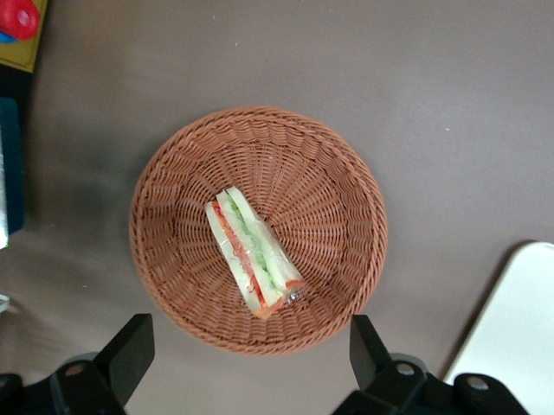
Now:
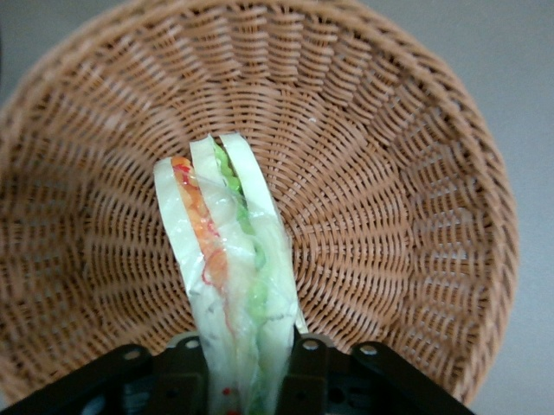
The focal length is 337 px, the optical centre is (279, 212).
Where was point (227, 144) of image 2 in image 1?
[231, 194]
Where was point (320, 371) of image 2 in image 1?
on the gripper
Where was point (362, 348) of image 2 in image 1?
on the gripper
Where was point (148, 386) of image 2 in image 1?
on the gripper
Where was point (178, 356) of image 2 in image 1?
on the gripper
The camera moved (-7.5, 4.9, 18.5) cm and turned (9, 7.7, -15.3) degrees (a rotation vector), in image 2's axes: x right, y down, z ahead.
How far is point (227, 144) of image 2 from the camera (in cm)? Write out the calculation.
In image 1: (231, 194)
Lens distortion: small
Corrected for the turn = (231, 194) rotated by (-9, -7.7, 15.3) degrees = (184, 228)
Shift in y = 228 - 144 = 84 px
Pixels from centre = 228 - 212 = 16 px
Depth = (focal length · move down - pixels from centre · move ahead) / shift = (337 · 4.9 - 16 · 18.5) / 84 = (1651.3 - 296) / 84 = 1355.3 / 84 = 16.1 cm
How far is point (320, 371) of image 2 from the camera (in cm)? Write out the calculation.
In image 1: it moves with the camera, so can't triangulate
Depth by eye ≈ 10.2 cm
